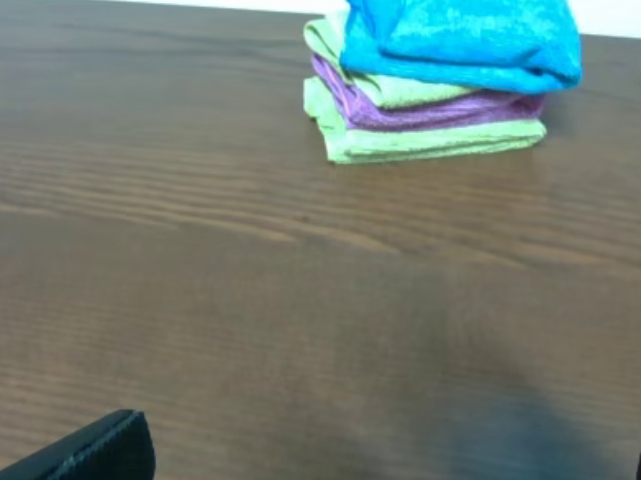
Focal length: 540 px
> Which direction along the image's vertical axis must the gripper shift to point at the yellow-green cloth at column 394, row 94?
Up
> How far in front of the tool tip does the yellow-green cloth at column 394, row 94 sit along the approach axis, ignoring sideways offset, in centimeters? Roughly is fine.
About 27 centimeters
